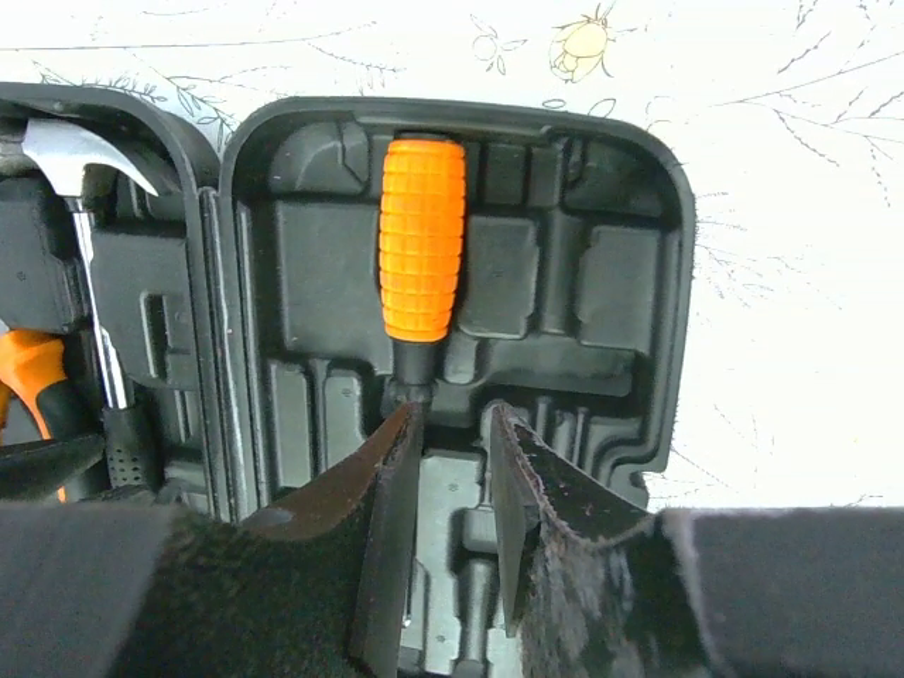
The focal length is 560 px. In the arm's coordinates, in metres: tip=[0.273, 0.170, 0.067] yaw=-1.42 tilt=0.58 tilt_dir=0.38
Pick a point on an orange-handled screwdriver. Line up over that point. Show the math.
Orange-handled screwdriver: at (421, 205)
Spot straight below the gripper: (475, 359)
Gap right in the picture ≈ -0.014 m
Gap up in the picture ≈ 0.052 m
Picture right, in the arm's axes = (cos(yaw), sin(yaw)) = (cos(-1.42), sin(-1.42)) = (0.150, -0.989)
Picture up, in the arm's axes = (-sin(yaw), cos(yaw)) = (0.989, 0.150)
Move = gap right × picture right + gap up × picture up = -0.014 × (0.150, -0.989) + 0.052 × (0.989, 0.150) = (0.049, 0.022) m
Target = tip + move = (0.273, 0.170) + (0.049, 0.022) = (0.322, 0.192) m
Length of the move = √(0.049² + 0.022²) = 0.054 m
Already lined up (within 0.02 m)? 0.054 ≥ 0.02, so no
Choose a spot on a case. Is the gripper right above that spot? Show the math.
Case: at (240, 295)
Spot straight below the gripper: (475, 359)
Gap right in the picture ≈ -0.076 m
Gap up in the picture ≈ 0.023 m
Picture right, in the arm's axes = (cos(yaw), sin(yaw)) = (cos(-1.42), sin(-1.42)) = (0.150, -0.989)
Picture up, in the arm's axes = (-sin(yaw), cos(yaw)) = (0.989, 0.150)
Move = gap right × picture right + gap up × picture up = -0.076 × (0.150, -0.989) + 0.023 × (0.989, 0.150) = (0.011, 0.079) m
Target = tip + move = (0.273, 0.170) + (0.011, 0.079) = (0.284, 0.249) m
Length of the move = √(0.011² + 0.079²) = 0.080 m
Lined up (within 0.02 m)? 0.080 ≥ 0.02, so no
